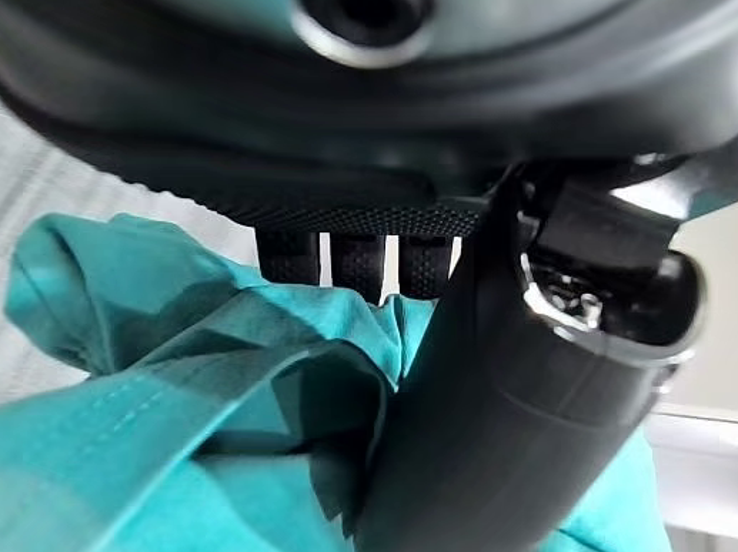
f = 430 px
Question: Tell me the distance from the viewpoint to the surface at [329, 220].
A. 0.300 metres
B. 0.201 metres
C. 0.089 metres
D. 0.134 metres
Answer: C. 0.089 metres

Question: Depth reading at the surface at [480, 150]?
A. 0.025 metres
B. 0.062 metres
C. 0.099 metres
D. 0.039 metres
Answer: B. 0.062 metres

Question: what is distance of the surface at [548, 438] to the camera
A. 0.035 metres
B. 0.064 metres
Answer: B. 0.064 metres

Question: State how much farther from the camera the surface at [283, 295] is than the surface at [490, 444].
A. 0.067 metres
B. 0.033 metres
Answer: B. 0.033 metres

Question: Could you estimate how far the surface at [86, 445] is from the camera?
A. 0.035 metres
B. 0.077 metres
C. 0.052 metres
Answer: B. 0.077 metres

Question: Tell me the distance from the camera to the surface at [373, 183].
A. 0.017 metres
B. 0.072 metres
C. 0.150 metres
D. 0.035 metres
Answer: B. 0.072 metres

